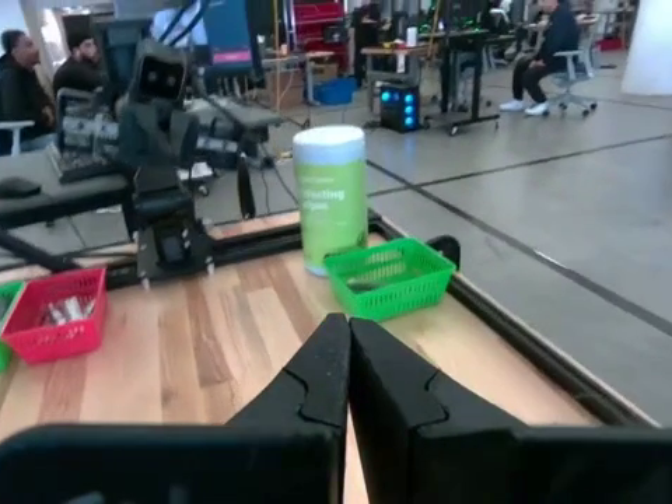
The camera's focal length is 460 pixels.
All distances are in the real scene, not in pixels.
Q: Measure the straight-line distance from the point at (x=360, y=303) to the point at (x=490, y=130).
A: 479.5 centimetres
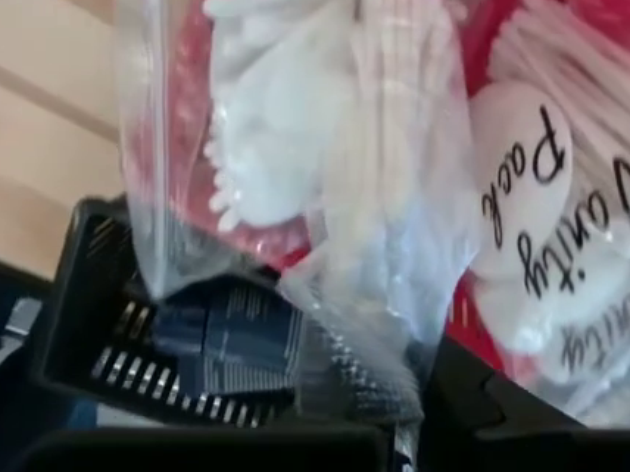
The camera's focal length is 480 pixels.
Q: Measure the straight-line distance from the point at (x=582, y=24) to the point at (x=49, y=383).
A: 22.1 centimetres
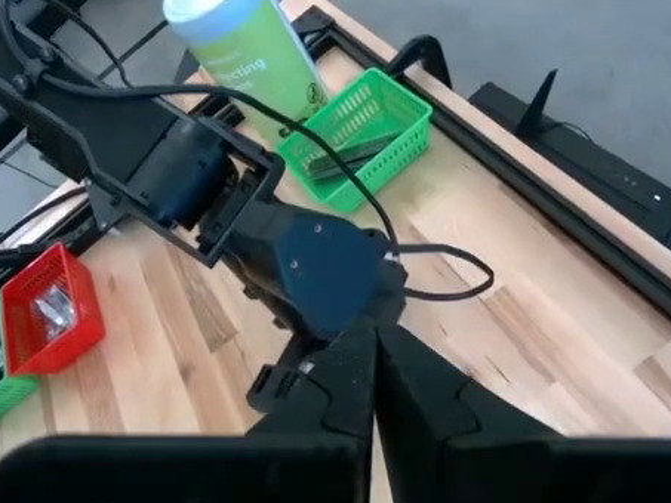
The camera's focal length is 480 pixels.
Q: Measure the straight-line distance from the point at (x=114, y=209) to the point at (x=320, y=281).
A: 49.8 centimetres
